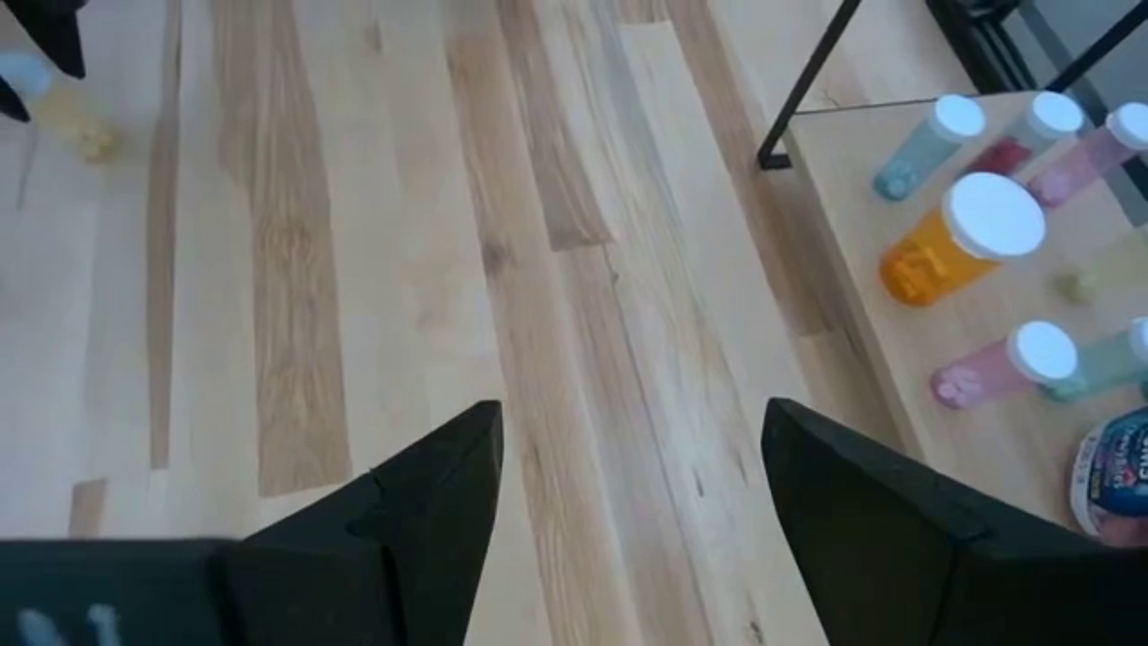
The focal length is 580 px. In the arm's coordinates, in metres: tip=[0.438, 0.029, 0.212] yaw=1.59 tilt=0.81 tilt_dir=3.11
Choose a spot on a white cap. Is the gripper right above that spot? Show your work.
White cap: pixel (994, 214)
Going straight down, the gripper lands at: (580, 542)
Error right in the image ~ 0.187 m
Error up in the image ~ 0.132 m
Image right, in the arm's axes = (cos(yaw), sin(yaw)) = (cos(1.59), sin(1.59)) = (-0.019, 1.000)
Image up, in the arm's axes = (-sin(yaw), cos(yaw)) = (-1.000, -0.019)
Move = error right * image right + error up * image up = 0.187 * (-0.019, 1.000) + 0.132 * (-1.000, -0.019) = (-0.136, 0.184) m
New position = tip + move = (0.438, 0.029) + (-0.136, 0.184) = (0.302, 0.213) m
Distance to move = sqrt((-0.136)**2 + 0.184**2) = 0.229 m
Lined up (within 0.02 m)? 0.229 >= 0.02, so no
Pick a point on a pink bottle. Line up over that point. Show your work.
Pink bottle: pixel (1030, 359)
Going straight down, the gripper lands at: (580, 542)
Error right in the image ~ 0.187 m
Error up in the image ~ 0.063 m
Image right, in the arm's axes = (cos(yaw), sin(yaw)) = (cos(1.59), sin(1.59)) = (-0.019, 1.000)
Image up, in the arm's axes = (-sin(yaw), cos(yaw)) = (-1.000, -0.019)
Move = error right * image right + error up * image up = 0.187 * (-0.019, 1.000) + 0.063 * (-1.000, -0.019) = (-0.067, 0.186) m
New position = tip + move = (0.438, 0.029) + (-0.067, 0.186) = (0.371, 0.215) m
Distance to move = sqrt((-0.067)**2 + 0.186**2) = 0.198 m
Lined up already (within 0.02 m)? 0.198 >= 0.02, so no
